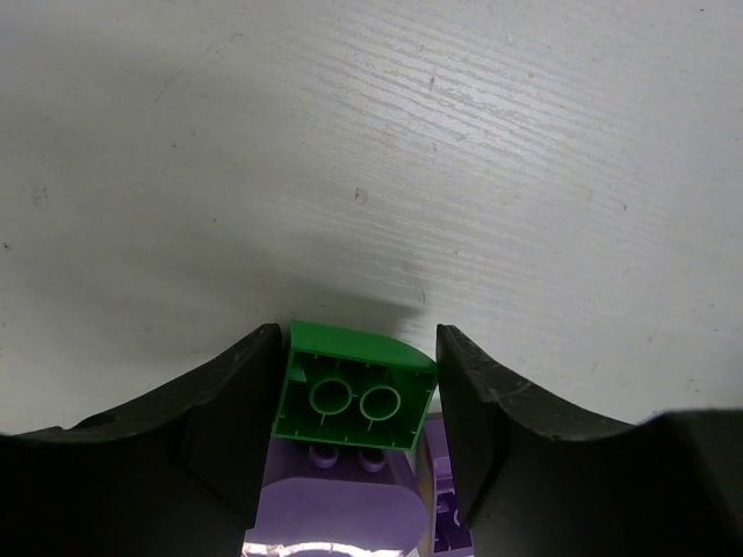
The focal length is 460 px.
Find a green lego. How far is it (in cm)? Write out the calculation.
Location: (356, 388)
Edge pixels: (285, 377), (428, 402)
Span in the image = √((428 - 285)² + (402 - 377)²) = 145 px
Physical span ≈ 4.5 cm
Depth = focal length × physical span / span in the image = 460 × 4.5 / 145 = 14.3 cm
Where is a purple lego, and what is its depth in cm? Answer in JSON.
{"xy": [447, 539], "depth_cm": 17.1}
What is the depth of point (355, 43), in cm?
12.7
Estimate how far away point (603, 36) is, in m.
0.139
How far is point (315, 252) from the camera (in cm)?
14.4
